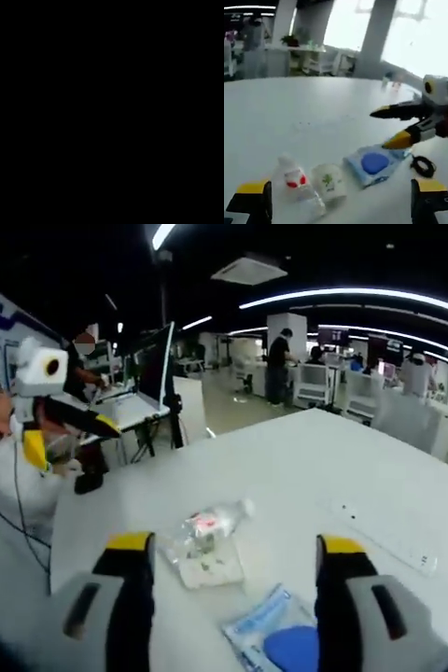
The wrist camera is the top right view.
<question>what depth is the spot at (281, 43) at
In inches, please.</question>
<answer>123.6 inches</answer>
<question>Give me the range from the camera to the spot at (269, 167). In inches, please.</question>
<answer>13.2 inches</answer>
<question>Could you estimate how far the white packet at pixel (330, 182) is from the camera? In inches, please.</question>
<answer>11.1 inches</answer>
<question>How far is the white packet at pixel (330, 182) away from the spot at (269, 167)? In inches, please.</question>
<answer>6.8 inches</answer>
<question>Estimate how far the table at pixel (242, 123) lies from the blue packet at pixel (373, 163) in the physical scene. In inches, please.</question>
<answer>18.9 inches</answer>
